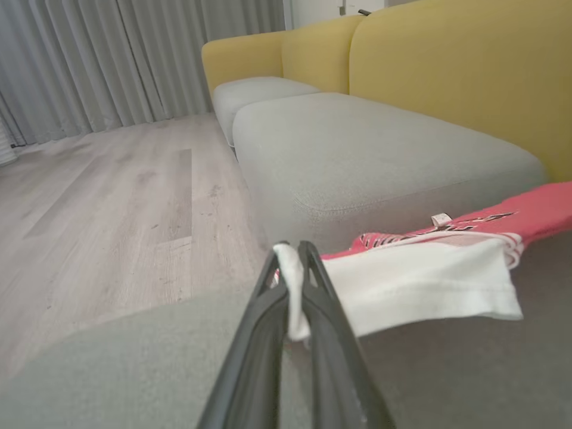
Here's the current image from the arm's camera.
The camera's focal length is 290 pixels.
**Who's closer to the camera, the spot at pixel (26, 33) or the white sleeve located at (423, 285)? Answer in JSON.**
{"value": "white sleeve located at (423, 285)"}

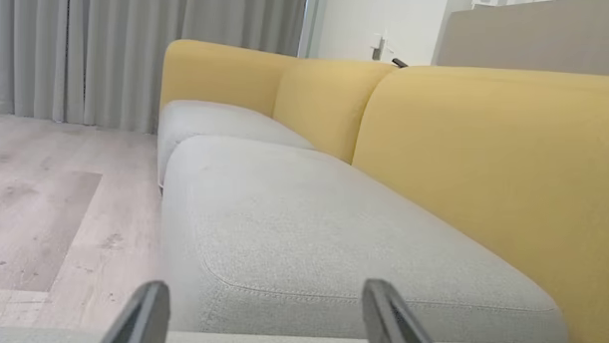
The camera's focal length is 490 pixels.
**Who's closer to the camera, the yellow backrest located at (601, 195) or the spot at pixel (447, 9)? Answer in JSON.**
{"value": "yellow backrest located at (601, 195)"}

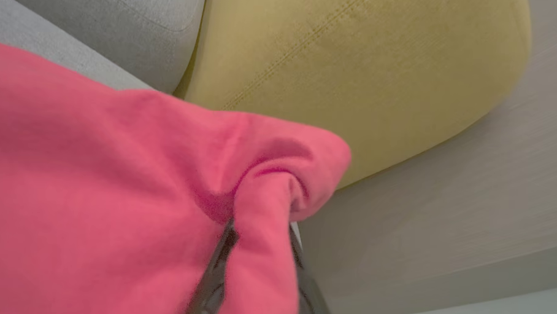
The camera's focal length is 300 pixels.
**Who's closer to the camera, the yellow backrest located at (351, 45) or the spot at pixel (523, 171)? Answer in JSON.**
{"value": "yellow backrest located at (351, 45)"}

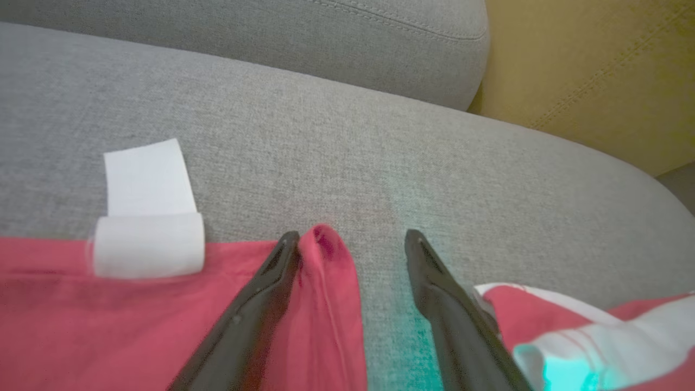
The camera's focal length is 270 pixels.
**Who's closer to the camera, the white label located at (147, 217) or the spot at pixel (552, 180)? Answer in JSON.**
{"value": "white label located at (147, 217)"}

